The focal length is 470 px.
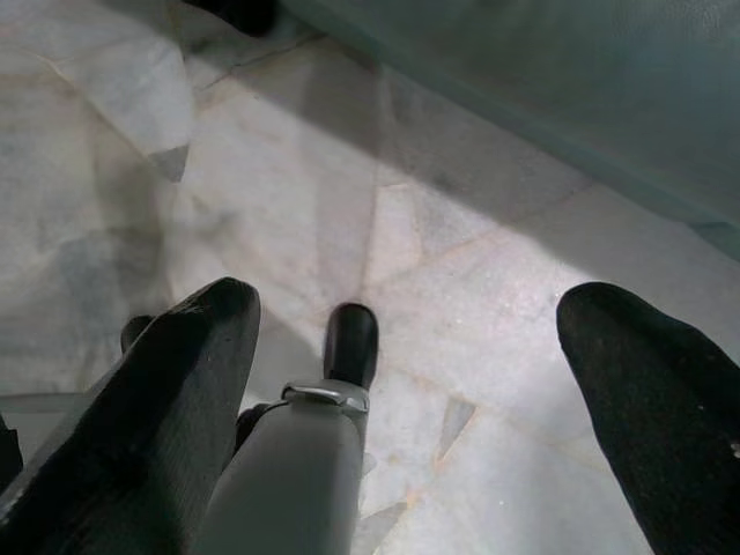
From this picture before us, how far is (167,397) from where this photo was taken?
6.0 cm

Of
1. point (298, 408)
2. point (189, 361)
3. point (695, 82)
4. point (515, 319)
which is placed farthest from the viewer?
point (515, 319)

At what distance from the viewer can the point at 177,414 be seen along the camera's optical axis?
6.2cm

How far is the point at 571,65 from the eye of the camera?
241 mm

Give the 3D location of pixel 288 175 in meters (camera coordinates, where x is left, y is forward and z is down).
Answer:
(0.115, 0.649, -0.128)

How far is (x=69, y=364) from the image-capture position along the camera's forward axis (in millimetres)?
669

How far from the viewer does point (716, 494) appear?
0.201ft

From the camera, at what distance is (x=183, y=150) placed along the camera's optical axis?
657mm

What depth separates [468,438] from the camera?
64.5cm

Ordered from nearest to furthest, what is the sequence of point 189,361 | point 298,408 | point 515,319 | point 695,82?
point 189,361, point 695,82, point 298,408, point 515,319

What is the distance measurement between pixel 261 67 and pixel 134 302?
375 mm

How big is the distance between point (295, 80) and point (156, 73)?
0.648 ft

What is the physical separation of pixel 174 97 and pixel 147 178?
119mm

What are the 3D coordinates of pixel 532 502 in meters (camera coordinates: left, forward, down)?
(-0.221, 0.644, 0.324)

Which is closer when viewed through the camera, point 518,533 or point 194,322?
point 194,322

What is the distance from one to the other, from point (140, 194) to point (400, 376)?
44.5 cm

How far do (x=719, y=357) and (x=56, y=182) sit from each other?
791mm

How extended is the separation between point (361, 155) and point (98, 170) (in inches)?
14.71

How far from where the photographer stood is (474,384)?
2.103 feet

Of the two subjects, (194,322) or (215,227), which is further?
(215,227)

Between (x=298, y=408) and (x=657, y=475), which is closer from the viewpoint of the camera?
(x=657, y=475)

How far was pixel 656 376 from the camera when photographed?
0.232 ft

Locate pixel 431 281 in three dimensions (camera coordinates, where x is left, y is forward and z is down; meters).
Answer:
(-0.082, 0.641, 0.018)
